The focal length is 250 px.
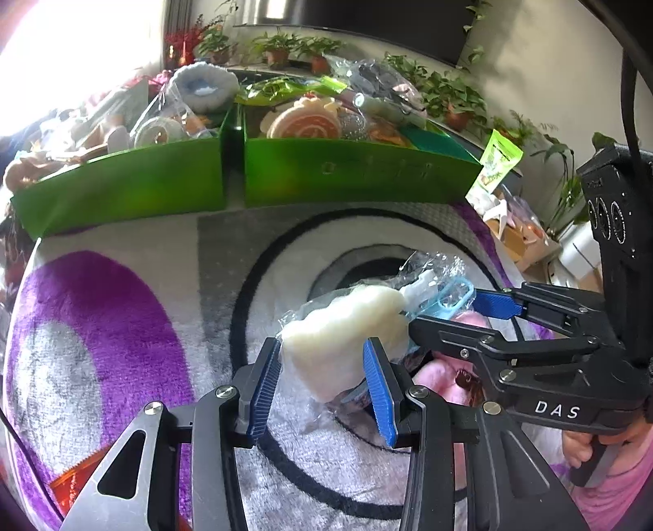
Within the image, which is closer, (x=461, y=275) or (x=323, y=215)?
(x=461, y=275)

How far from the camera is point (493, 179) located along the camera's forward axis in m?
0.535

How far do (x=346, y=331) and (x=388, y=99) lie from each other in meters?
0.244

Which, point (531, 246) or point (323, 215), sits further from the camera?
point (531, 246)

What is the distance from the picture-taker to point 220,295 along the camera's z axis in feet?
0.525

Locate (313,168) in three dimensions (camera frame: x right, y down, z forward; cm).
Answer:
(-0.9, -9.4, 19.9)

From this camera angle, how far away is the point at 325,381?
0.120 metres

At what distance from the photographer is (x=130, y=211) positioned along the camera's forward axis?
6.81 inches

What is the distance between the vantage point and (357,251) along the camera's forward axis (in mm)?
205

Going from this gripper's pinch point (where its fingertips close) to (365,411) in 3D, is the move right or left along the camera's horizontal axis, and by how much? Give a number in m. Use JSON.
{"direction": "right", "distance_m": 0.025}

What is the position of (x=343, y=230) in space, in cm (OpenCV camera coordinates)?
(1.7, -4.2, 21.7)

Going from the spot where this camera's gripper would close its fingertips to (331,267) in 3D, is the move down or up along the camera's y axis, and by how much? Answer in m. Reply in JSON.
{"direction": "up", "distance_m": 0.044}

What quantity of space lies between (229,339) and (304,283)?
66 mm

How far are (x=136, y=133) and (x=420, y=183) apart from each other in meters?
0.283

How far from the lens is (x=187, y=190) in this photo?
0.583 feet

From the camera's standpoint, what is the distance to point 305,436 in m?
0.120

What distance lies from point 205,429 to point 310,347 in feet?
0.211

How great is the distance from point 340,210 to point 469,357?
17.4cm

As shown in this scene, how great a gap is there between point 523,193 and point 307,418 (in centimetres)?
171.5

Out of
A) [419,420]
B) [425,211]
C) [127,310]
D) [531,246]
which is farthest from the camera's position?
[531,246]

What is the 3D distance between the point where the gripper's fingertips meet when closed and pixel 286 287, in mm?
58

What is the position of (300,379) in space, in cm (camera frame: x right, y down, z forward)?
(-1.2, 5.1, 12.1)

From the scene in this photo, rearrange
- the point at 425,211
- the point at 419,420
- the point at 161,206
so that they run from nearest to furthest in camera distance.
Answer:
1. the point at 419,420
2. the point at 161,206
3. the point at 425,211

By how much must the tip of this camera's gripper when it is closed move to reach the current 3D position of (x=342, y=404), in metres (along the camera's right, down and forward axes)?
(0.011, 0.037, 0.003)

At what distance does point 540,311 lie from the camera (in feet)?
0.392

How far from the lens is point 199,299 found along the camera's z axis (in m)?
0.155
